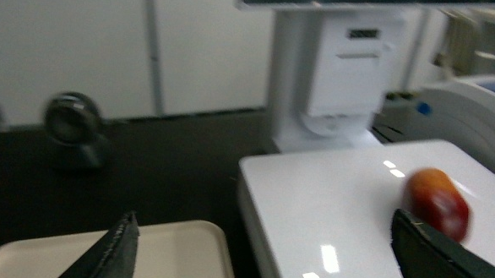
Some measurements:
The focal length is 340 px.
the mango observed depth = 35.1 cm
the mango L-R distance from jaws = 20.3 cm to the right
